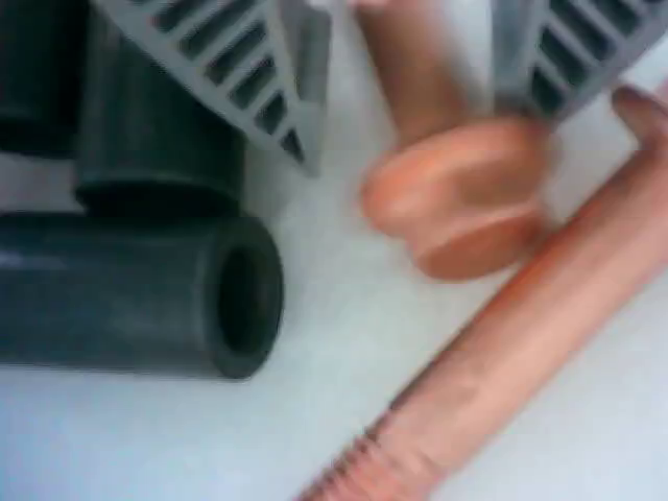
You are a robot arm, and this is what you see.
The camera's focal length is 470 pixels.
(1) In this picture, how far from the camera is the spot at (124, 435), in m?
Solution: about 0.133 meters
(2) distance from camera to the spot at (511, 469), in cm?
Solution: about 15.2 centimeters
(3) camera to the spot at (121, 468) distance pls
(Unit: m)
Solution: about 0.135 meters
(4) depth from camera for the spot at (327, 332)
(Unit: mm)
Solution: about 134 millimeters
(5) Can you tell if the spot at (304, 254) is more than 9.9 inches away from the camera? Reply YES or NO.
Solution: NO
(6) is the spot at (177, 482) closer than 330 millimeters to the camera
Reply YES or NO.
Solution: YES
